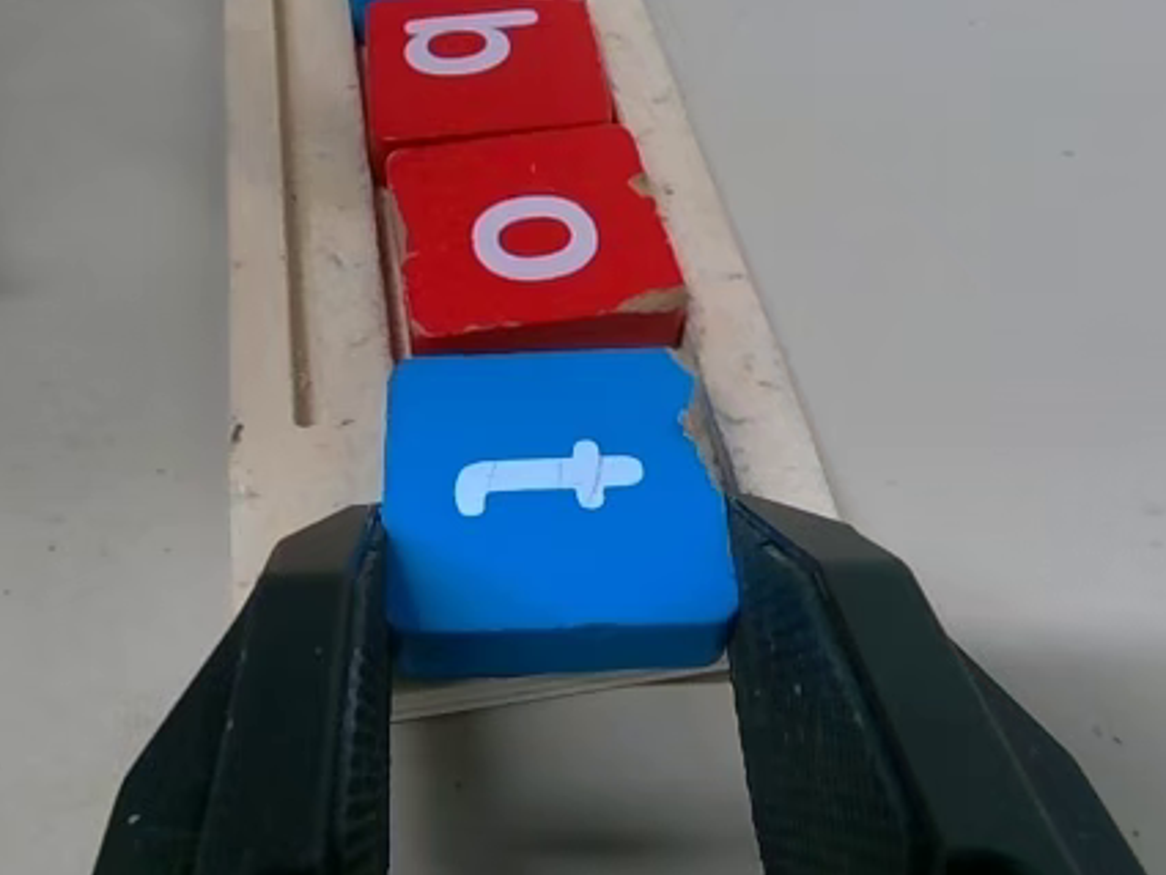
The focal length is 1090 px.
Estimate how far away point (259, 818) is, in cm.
6.1
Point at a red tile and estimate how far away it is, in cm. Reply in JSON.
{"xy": [533, 245], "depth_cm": 12.1}
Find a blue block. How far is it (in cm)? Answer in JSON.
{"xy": [552, 500], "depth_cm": 9.6}
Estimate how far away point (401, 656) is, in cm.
9.3
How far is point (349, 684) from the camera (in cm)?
6.9
